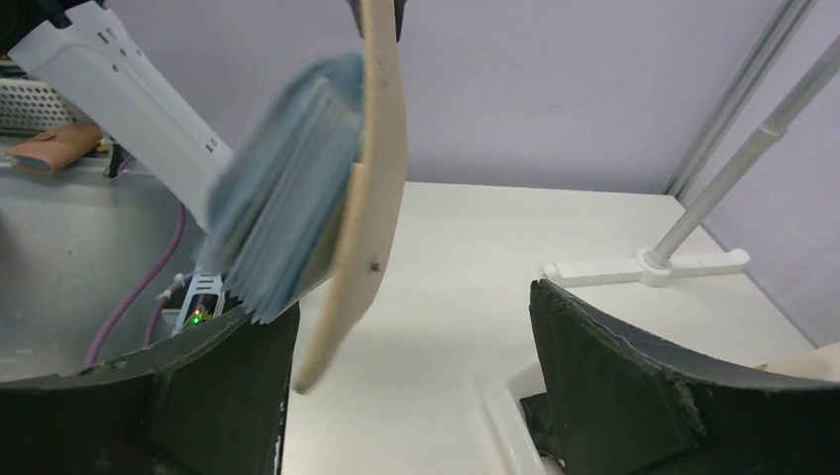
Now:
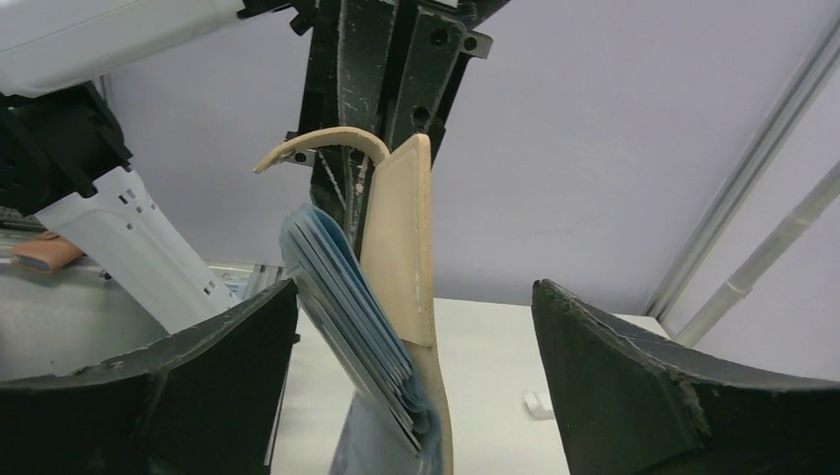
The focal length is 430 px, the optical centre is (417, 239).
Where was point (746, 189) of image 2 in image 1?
[783, 42]
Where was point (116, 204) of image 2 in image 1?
[96, 41]
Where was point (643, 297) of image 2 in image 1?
[662, 176]
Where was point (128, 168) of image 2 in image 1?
[103, 6]
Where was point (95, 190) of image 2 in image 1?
[69, 21]
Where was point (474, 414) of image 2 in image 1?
[493, 285]
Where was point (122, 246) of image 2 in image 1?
[111, 93]
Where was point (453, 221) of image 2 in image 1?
[462, 99]
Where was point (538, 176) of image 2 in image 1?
[552, 42]
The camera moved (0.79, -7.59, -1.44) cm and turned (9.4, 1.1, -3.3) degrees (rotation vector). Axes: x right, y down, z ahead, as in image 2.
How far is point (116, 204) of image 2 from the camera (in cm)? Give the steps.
Same point in image 1: (96, 41)
Lens distortion: small
Corrected for the turn = (96, 41) rotated by (-9.4, -1.1, 3.3) degrees = (113, 102)
Shift in y = 102 - 204 = -102 px
Pixels from centre = 102 - 239 = -137 px
Depth = (focal length * move down - pixels from centre * move ahead) / shift = (430 * (-7.59) - (-137) * (-1.44)) / (-102) = (-3263.7 - 197.28) / (-102) = -3460.98 / (-102) = 33.9 cm
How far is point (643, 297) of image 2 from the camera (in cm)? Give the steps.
Same point in image 1: (662, 176)
Lens distortion: small
Corrected for the turn = (662, 176) rotated by (-9.4, -1.1, 3.3) degrees = (650, 261)
Shift in y = 261 - 297 = -36 px
Pixels from centre = 261 - 239 = 22 px
Depth = (focal length * move down - pixels from centre * move ahead) / shift = (430 * (-7.59) - 22 * (-1.44)) / (-36) = (-3263.7 - (-31.68)) / (-36) = -3232.02 / (-36) = 89.8 cm
